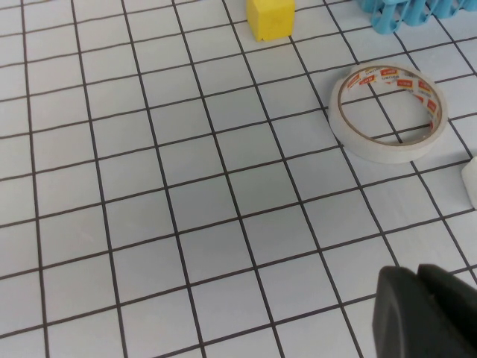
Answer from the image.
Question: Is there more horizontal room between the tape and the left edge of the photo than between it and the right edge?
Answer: yes

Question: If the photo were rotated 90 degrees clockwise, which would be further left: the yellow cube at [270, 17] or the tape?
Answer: the tape

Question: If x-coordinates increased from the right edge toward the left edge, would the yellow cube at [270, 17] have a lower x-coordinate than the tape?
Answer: no

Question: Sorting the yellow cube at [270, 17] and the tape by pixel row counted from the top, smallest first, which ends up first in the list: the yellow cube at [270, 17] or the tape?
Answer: the yellow cube

